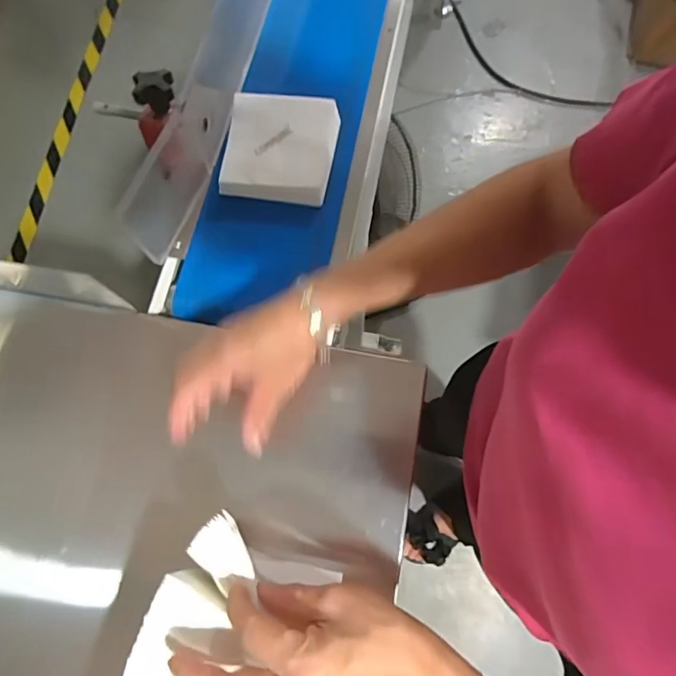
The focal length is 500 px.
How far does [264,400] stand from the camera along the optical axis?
37.6 centimetres

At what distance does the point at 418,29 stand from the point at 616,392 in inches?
68.47

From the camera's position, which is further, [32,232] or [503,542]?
[32,232]

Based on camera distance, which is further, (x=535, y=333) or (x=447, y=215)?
(x=447, y=215)

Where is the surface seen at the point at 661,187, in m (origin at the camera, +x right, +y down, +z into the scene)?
(0.136, -0.064, 0.206)

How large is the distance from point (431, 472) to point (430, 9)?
1473 millimetres

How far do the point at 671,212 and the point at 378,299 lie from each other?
0.709ft

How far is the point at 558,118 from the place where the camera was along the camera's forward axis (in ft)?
4.91

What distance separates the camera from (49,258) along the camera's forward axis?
5.220ft

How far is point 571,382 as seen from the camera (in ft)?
0.76

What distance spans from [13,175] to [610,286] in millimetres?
2492

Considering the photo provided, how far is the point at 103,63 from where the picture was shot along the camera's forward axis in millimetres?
1638

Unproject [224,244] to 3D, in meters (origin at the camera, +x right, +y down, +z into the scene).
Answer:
(-0.137, -0.115, 0.591)

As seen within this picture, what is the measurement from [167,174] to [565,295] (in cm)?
45.3

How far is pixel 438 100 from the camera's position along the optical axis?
61.92 inches

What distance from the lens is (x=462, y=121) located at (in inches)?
60.62

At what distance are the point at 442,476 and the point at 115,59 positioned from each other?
1741mm

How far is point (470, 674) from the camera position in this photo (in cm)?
29.5

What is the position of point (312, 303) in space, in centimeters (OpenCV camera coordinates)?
(-2.0, -2.8, 37.6)

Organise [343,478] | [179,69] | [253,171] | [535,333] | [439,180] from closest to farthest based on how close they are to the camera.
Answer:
[535,333] → [253,171] → [343,478] → [439,180] → [179,69]

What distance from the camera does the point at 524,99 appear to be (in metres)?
1.51

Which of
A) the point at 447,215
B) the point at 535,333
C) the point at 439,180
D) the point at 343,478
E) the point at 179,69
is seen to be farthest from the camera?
the point at 179,69

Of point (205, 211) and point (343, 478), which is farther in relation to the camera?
point (343, 478)
